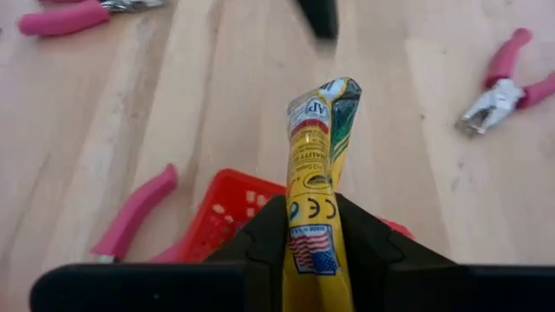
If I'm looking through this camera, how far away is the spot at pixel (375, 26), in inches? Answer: Close to 11 inches.
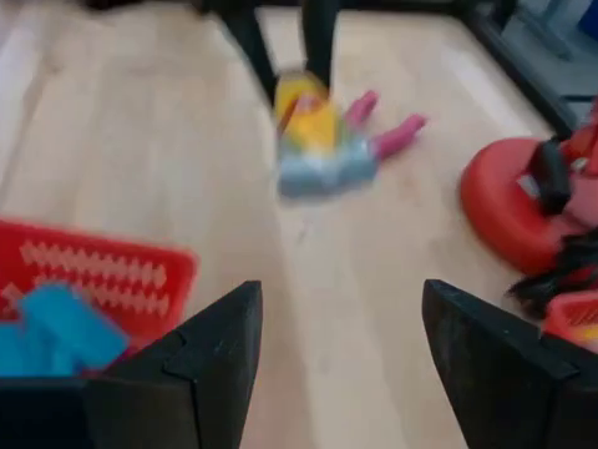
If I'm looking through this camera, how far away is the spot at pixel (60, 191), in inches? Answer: Close to 11 inches.
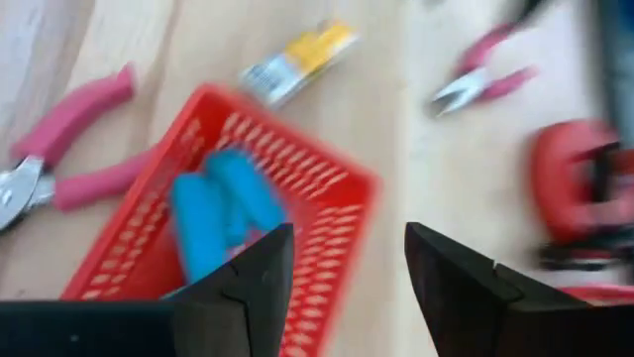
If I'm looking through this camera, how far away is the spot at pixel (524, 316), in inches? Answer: Close to 2 inches.
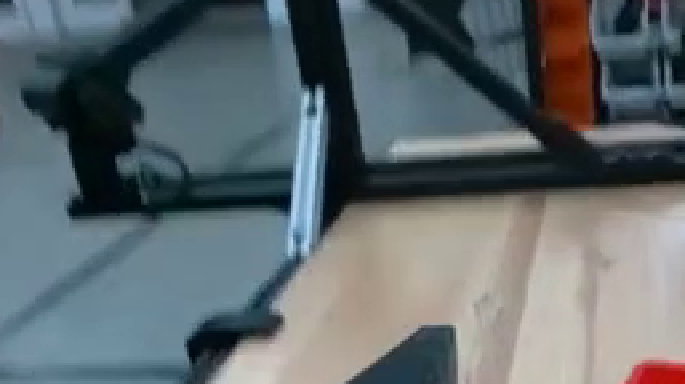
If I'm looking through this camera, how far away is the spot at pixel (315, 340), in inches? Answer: Close to 22 inches.
